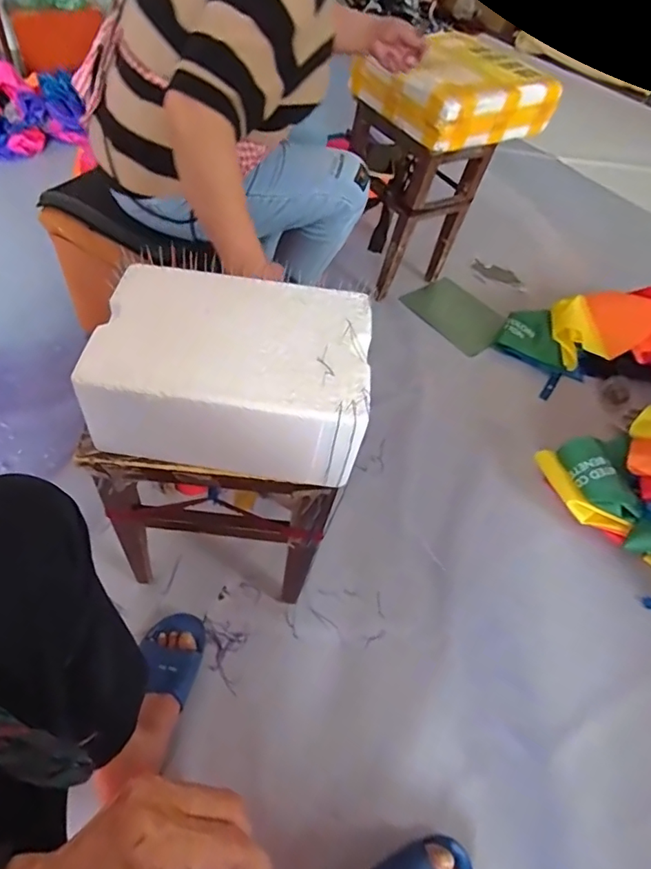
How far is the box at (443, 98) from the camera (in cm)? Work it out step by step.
Edges: (369, 107), (552, 75)
Actual span ≈ 42.1 cm
Apparent span = √((552 − 369)² + (107 − 75)²) = 186 px
Focal length ≈ 500 px
Depth = focal length × actual span / apparent span = 500 × 42.1 / 186 = 113.2 cm
